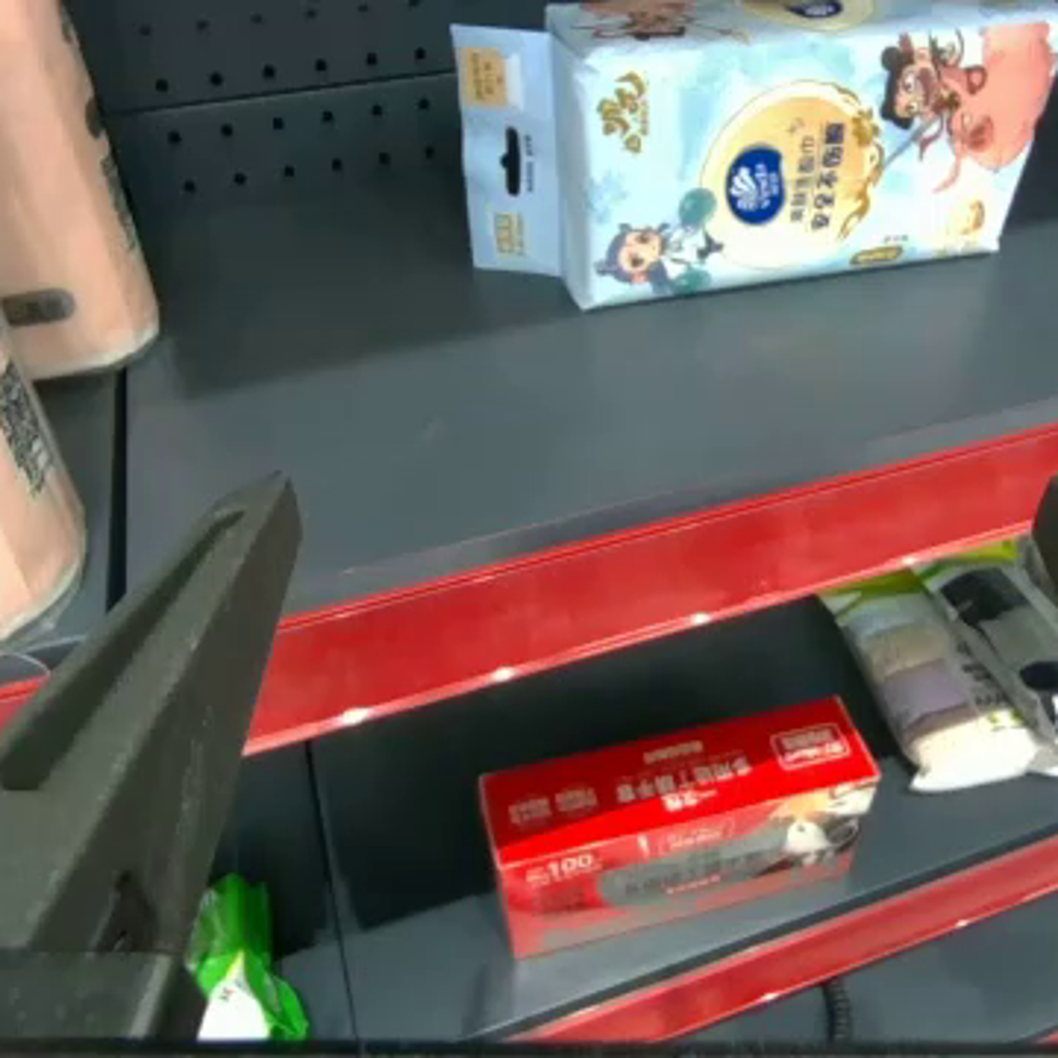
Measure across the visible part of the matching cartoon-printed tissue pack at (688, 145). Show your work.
Real size ≈ 24.5 cm
Endpoints: (464, 165), (1038, 116)
Size in pixels = sqrt((1038 - 464)^2 + (165 - 116)^2) = 576 px
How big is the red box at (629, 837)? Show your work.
Real size ≈ 23.0 cm
Endpoints: (497, 867), (873, 783)
Size in pixels = sqrt((873 - 497)^2 + (867 - 783)^2) = 385 px
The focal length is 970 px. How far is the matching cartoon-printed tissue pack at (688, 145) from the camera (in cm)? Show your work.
Distance = focal length * real size / size in pixels = 970 * 24.5 / 576 = 41.3 cm
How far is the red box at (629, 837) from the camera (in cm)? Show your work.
Distance = focal length * real size / size in pixels = 970 * 23.0 / 385 = 57.9 cm
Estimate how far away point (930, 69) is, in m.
0.38
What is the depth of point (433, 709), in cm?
79.6
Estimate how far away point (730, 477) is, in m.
0.34
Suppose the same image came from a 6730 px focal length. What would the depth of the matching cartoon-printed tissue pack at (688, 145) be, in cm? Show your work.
Distance = focal length * real size / size in pixels = 6730 * 24.5 / 576 = 286.3 cm
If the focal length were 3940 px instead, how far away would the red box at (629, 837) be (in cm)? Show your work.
Distance = focal length * real size / size in pixels = 3940 * 23.0 / 385 = 235.4 cm
